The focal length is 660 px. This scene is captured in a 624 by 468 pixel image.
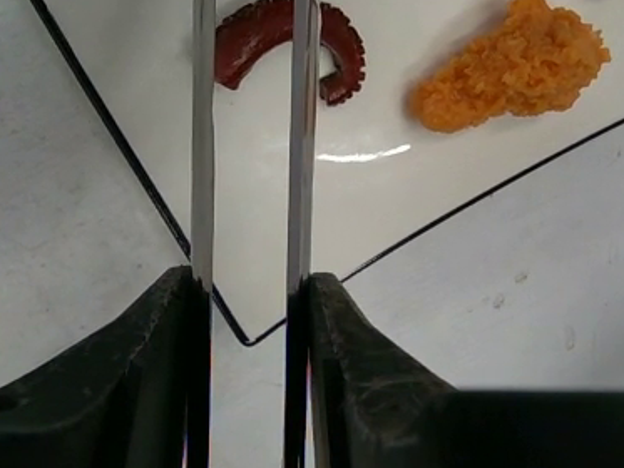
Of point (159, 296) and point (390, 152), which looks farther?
point (390, 152)

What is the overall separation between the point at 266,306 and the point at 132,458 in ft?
0.61

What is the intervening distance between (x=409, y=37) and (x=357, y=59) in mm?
26

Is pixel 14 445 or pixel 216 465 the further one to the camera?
pixel 216 465

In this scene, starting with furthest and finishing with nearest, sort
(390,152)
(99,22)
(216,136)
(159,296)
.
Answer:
(390,152)
(216,136)
(99,22)
(159,296)

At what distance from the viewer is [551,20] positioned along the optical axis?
0.23 m

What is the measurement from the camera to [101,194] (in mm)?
239

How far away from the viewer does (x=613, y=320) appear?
0.35 meters

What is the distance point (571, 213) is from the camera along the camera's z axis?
0.31 m

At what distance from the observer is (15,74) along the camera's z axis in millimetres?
215

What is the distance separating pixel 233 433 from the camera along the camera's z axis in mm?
299

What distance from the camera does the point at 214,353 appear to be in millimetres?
280

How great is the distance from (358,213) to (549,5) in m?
0.10

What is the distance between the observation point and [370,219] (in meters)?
0.27

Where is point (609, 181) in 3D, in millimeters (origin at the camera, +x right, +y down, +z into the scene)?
(139, -25, 313)

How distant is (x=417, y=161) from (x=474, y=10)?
0.06 metres

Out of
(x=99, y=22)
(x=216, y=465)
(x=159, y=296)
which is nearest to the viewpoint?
(x=159, y=296)

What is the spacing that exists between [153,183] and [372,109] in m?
0.09

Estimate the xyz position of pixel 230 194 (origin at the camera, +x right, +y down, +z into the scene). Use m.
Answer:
(-0.031, -0.015, 0.244)

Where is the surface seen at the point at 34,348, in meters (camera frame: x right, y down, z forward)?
(-0.109, 0.045, 0.253)

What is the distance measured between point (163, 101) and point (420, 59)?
9.8cm

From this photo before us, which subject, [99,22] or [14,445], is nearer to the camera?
[14,445]

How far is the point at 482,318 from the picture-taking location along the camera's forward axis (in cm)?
32.0
